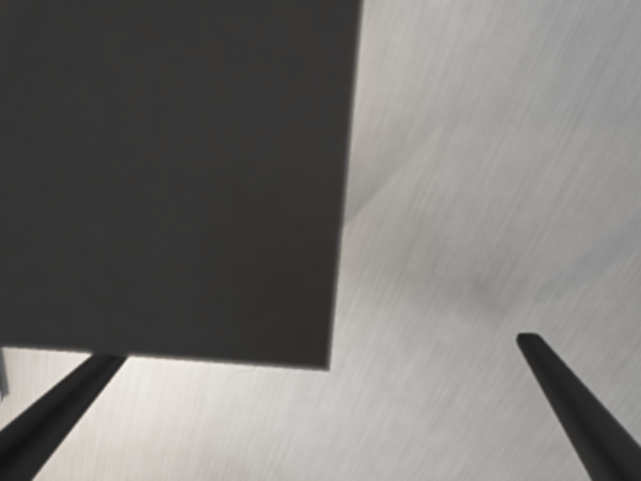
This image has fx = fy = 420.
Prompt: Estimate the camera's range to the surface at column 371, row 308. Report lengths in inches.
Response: 5.1 inches

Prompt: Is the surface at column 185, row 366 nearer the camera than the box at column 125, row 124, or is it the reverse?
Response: the box at column 125, row 124

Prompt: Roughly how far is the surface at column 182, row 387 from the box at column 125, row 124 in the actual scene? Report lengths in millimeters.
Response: 116 millimeters

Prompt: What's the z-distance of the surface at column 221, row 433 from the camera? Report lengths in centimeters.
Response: 15.2 centimeters

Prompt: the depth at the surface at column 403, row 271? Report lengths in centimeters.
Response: 12.3 centimeters

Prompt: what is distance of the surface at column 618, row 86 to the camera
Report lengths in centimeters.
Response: 9.9 centimeters

